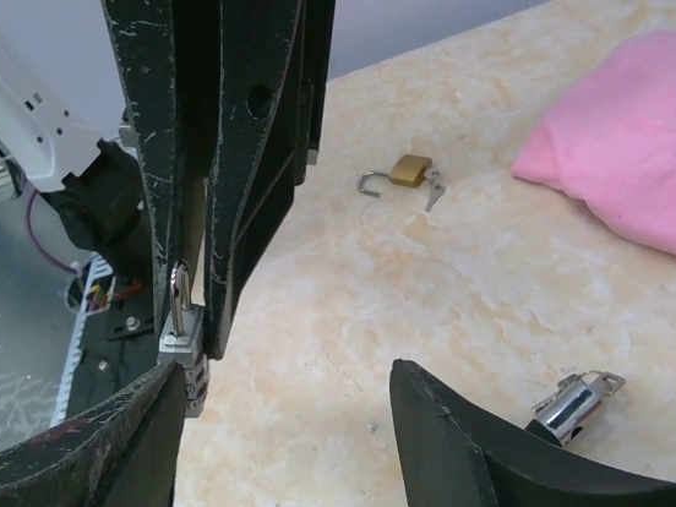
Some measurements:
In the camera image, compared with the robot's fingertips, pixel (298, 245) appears higher.
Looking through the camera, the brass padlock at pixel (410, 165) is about 545 mm away.
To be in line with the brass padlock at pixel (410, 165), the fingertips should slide 113 mm right.
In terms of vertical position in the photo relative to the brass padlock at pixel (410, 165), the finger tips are further down.
